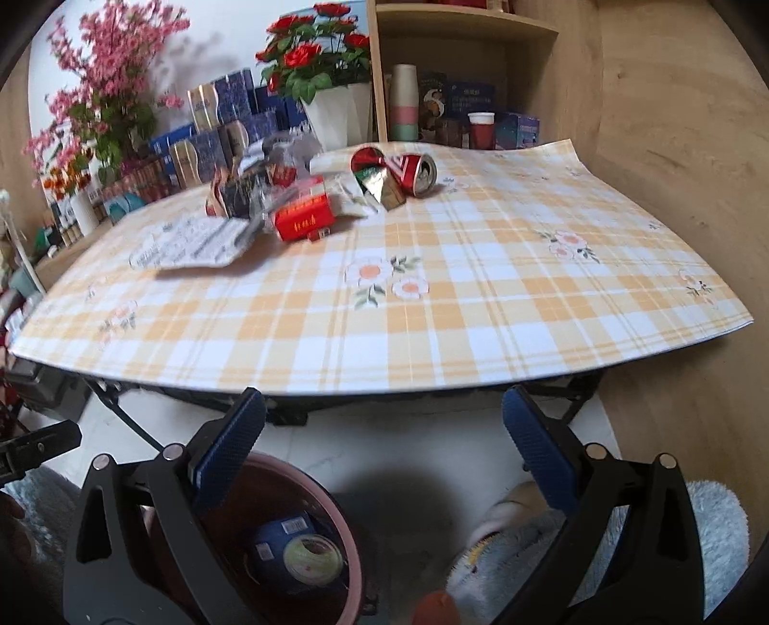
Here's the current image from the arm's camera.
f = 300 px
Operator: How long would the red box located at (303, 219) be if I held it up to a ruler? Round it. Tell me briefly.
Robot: About 6 centimetres, I think.
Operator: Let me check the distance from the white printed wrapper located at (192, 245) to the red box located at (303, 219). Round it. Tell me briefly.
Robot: 12 centimetres
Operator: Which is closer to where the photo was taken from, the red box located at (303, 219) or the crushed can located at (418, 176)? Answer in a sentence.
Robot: That would be the red box.
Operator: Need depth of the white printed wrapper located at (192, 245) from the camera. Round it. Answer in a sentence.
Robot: The depth is 26 centimetres.
